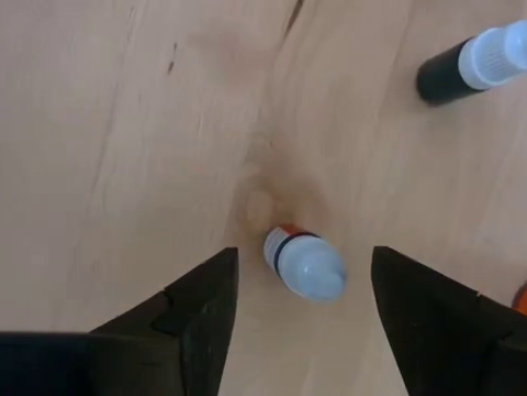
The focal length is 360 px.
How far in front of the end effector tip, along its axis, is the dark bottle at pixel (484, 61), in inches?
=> 0.8 inches.
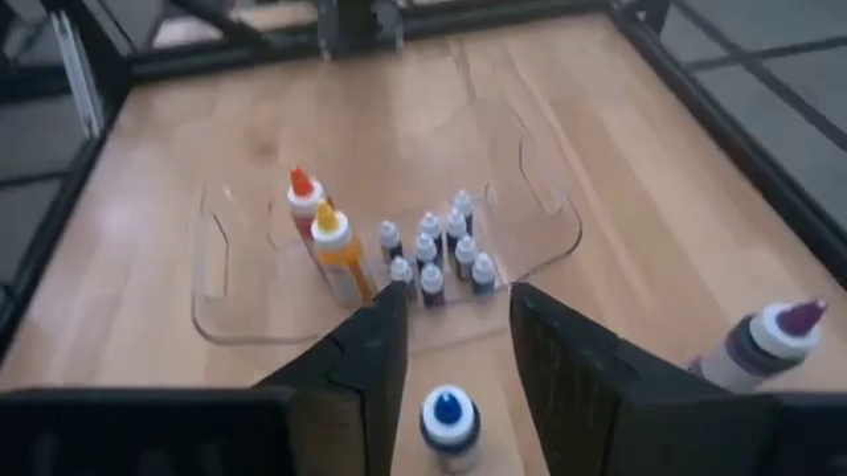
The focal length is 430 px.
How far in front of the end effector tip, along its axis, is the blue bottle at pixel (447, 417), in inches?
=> 3.4 inches.
